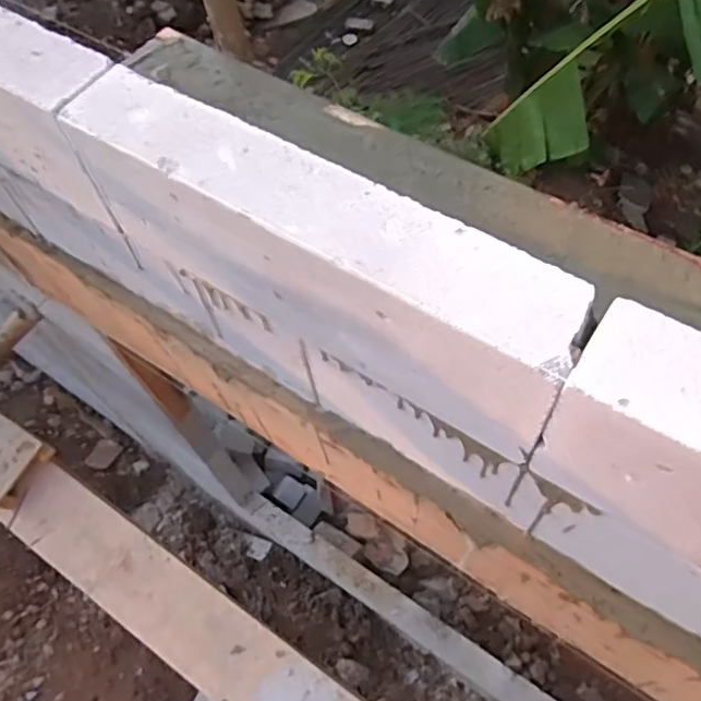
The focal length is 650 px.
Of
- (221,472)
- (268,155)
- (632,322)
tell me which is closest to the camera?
(632,322)

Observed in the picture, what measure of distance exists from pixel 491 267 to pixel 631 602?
50.0 centimetres

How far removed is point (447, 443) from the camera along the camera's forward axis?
30.03 inches

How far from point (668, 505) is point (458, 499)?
0.365m

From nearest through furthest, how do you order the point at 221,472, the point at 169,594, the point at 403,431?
the point at 403,431 → the point at 169,594 → the point at 221,472

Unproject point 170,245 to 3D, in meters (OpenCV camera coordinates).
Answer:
(-0.227, -0.132, 0.827)

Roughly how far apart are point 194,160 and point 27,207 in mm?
565

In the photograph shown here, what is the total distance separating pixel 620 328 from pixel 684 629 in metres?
0.456

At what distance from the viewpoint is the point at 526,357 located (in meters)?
0.526

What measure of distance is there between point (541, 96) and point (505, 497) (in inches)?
60.71

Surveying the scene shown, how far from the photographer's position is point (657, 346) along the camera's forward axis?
51.7 centimetres

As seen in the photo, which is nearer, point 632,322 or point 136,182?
point 632,322

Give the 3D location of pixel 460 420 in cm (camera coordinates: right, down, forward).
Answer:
(11.8, 7.4, 68.8)

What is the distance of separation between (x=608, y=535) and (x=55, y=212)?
0.902m

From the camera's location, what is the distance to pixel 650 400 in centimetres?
49.5

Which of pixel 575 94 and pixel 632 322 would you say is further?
pixel 575 94

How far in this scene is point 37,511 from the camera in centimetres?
157.6

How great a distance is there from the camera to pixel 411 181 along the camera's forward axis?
131.5 cm

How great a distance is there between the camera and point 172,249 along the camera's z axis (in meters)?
0.833

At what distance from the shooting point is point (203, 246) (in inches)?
30.19

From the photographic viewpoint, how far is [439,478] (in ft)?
2.870

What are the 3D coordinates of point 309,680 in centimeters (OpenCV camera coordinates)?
(-8.9, 70.9, 138.0)

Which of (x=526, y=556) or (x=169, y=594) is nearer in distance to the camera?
(x=526, y=556)
